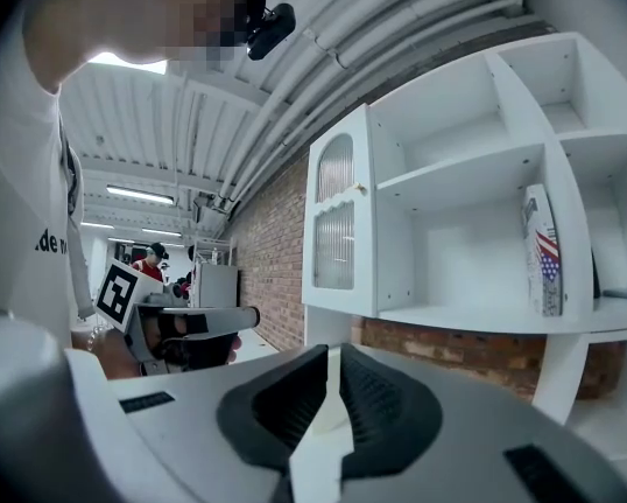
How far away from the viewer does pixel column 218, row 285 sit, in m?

2.230 metres from the camera.

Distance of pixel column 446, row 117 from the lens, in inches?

It's 16.4 inches away.

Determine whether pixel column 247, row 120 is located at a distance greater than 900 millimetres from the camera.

Yes.

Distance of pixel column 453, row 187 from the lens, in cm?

I'd say 34.5 centimetres.

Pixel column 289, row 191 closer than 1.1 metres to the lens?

No.

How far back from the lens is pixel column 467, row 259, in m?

0.402 metres, roughly.

